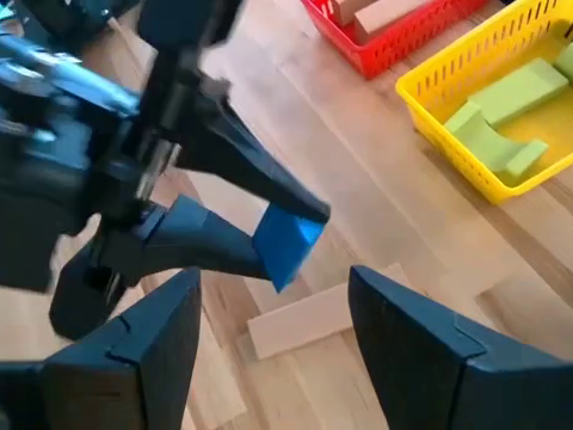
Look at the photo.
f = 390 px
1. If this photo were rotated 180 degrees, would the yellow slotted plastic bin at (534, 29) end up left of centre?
yes
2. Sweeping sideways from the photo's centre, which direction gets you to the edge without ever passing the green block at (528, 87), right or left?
left
